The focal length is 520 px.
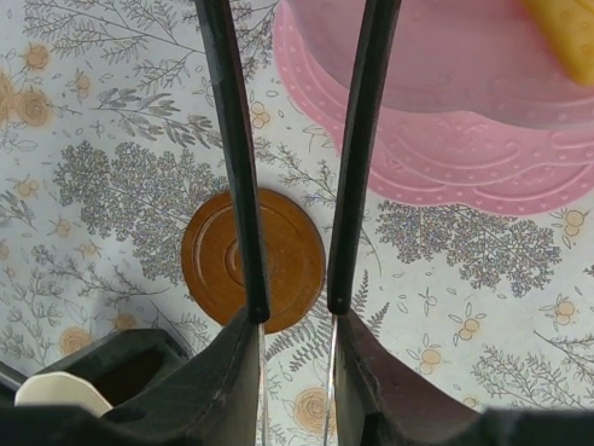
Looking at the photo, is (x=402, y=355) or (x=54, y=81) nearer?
(x=402, y=355)

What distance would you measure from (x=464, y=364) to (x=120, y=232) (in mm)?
281

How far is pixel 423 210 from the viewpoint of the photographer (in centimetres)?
35.3

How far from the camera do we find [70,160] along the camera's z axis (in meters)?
0.419

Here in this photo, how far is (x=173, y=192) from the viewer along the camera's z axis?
40.0 centimetres

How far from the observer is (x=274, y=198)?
370 mm

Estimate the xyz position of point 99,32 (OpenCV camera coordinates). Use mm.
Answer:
(-146, -141, 395)

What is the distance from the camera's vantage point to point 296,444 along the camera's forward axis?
0.407 metres

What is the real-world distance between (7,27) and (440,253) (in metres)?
0.372

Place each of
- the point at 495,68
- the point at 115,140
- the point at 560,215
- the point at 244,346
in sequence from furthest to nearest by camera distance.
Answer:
the point at 115,140, the point at 560,215, the point at 495,68, the point at 244,346

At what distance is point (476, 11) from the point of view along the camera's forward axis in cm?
13.7

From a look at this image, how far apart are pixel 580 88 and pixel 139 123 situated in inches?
13.03

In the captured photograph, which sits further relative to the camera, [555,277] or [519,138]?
[555,277]

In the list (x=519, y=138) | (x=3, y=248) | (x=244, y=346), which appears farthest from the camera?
(x=3, y=248)

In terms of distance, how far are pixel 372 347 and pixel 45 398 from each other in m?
0.290

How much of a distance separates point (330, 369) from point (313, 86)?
204 mm

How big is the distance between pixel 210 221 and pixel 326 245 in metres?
0.087

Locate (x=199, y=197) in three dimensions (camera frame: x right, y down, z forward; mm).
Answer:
(-73, -19, 395)

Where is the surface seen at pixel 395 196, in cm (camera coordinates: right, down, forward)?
(6.3, -1.7, 33.7)

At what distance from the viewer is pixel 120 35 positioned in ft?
1.284

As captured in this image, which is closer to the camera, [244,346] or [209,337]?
[244,346]

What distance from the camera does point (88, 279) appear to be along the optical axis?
43.4 cm

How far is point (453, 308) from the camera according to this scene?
1.175ft
